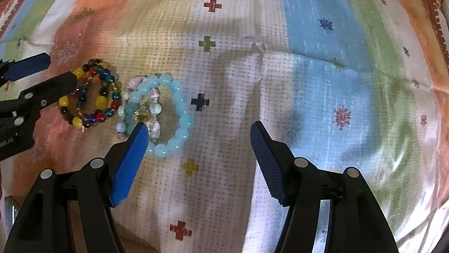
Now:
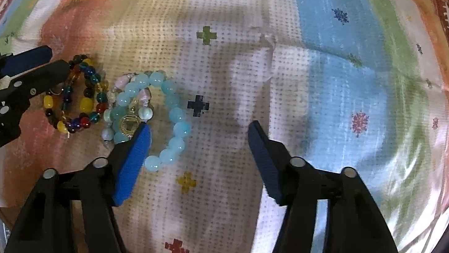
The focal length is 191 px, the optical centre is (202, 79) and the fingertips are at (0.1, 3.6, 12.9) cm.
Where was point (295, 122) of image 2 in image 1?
[283, 115]
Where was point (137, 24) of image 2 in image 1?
[148, 34]
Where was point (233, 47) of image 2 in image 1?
[230, 53]
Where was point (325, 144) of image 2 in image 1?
[310, 135]
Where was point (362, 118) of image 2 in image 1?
[344, 113]
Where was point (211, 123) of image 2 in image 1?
[211, 116]
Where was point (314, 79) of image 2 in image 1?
[298, 79]
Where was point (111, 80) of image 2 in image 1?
[124, 81]
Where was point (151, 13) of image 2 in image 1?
[159, 24]
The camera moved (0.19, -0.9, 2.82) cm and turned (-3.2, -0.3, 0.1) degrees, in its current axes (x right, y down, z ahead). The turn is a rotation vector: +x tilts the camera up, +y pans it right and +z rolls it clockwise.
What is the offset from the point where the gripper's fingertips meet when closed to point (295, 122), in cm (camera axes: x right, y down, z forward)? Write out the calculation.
Same point in image 1: (283, 115)
Lens distortion: noticeable, but triangulation still works here
Without the rotation = (283, 115) rotated by (3.2, 0.3, -0.1) degrees = (284, 104)
Shift in y = 104 − 122 = -18 px
Pixels from centre = 104 − 79 = 25 px
Depth = (focal length × move down − pixels from centre × move ahead) ÷ shift = (191 × (-0.9) − 25 × 2.82) ÷ (-18) = (-171.9 − 70.5) ÷ (-18) = -242.4 ÷ (-18) = 13.5 cm
Right of the camera ≈ 7.5 cm
Down from the camera ≈ 3.3 cm
Offset = (right, down, depth) − fingertips = (7.5, 3.3, 13.5) − (0.1, 3.6, 12.9) = (7.4, -0.3, 0.6) cm
Between the fingers? no
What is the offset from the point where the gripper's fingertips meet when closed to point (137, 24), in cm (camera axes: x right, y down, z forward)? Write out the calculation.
Same point in image 1: (148, 34)
Lens distortion: too large to triangulate
Depth by eye ≈ 16.5 cm
Right of the camera ≈ -6.0 cm
Down from the camera ≈ -5.1 cm
Offset = (right, down, depth) − fingertips = (-6.0, -5.1, 16.5) − (0.1, 3.6, 12.9) = (-6.1, -8.7, 3.6) cm
Between the fingers? no
